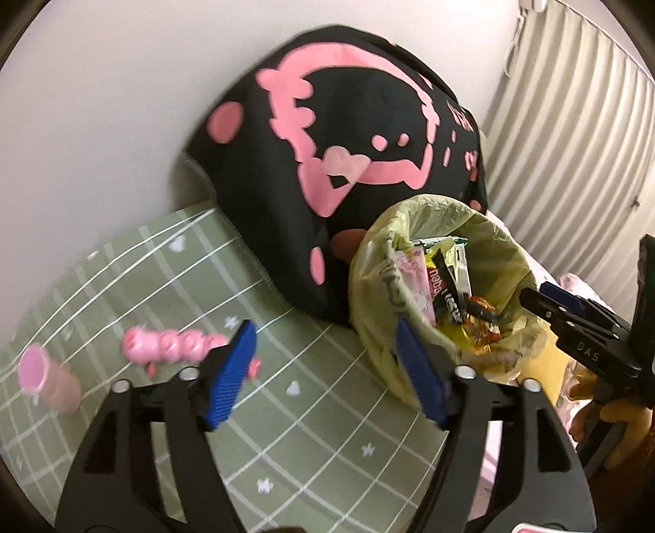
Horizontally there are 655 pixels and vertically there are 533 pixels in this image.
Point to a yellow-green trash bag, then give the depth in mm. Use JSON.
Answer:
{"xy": [483, 230], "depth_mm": 274}

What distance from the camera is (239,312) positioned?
23.4 centimetres

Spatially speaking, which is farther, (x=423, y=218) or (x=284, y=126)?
(x=423, y=218)

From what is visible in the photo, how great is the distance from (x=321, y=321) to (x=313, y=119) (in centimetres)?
21.5

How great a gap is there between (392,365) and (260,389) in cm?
12.2

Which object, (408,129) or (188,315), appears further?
(408,129)

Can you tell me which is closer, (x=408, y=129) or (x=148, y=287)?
(x=148, y=287)

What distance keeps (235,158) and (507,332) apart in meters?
0.337

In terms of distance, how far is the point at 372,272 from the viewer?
0.218 m

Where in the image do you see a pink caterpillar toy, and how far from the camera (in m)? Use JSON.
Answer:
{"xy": [172, 342], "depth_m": 0.183}

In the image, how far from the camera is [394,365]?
212 millimetres

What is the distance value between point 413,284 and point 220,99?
10.40 inches

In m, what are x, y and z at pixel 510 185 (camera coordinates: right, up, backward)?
(1.340, 0.572, -1.391)

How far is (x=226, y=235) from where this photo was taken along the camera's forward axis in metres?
0.218

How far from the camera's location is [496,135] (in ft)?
4.261

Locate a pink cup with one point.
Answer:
(45, 377)

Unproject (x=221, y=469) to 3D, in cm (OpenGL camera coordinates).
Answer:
(-8.2, -16.2, -13.7)

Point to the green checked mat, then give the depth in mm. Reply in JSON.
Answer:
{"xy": [287, 431], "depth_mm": 178}

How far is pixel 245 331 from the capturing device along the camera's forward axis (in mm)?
101

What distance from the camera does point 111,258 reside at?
183 millimetres

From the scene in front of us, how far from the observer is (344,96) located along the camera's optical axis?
0.227 m
